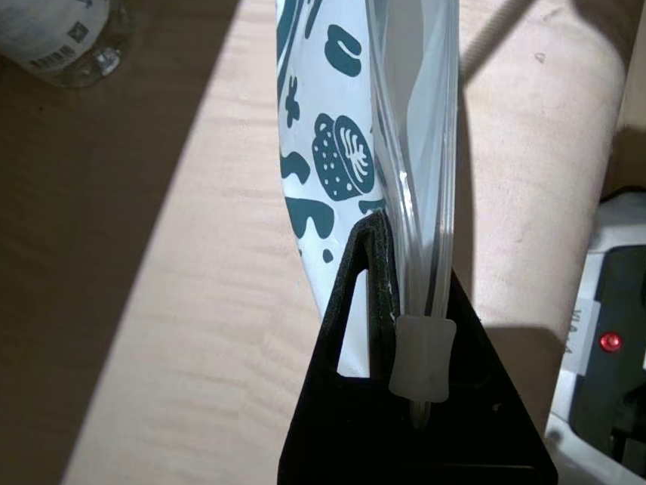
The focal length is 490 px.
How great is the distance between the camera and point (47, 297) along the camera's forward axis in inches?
10.73

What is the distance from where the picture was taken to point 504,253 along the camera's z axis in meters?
0.211

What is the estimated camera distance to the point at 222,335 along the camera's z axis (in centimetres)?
23.9

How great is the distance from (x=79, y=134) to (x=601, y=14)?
28.4cm

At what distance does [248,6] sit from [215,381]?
0.665 ft

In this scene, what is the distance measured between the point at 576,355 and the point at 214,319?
572 mm

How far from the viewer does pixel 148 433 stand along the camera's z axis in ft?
0.781

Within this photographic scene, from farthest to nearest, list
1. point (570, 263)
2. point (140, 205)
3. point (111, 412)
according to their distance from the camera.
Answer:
point (140, 205) > point (111, 412) > point (570, 263)

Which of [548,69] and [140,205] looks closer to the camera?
[548,69]

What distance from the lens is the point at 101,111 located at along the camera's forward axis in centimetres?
29.1

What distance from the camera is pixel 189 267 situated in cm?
25.2

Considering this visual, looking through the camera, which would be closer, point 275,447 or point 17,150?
point 275,447

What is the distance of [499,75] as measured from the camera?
229mm

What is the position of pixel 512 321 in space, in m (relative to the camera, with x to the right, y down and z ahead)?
(0.081, 0.034, 0.204)

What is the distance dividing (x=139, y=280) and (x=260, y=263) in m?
0.067

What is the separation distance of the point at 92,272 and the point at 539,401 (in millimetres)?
229

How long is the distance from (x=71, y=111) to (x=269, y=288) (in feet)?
0.554

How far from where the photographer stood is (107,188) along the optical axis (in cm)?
27.8

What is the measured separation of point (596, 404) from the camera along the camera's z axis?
0.624 meters

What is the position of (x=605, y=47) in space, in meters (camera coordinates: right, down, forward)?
(0.133, -0.092, 0.224)

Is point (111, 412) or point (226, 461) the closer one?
point (226, 461)

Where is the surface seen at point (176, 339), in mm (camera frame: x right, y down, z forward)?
(-71, 48, 245)

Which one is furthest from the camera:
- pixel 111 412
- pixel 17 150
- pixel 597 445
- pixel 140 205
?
pixel 597 445
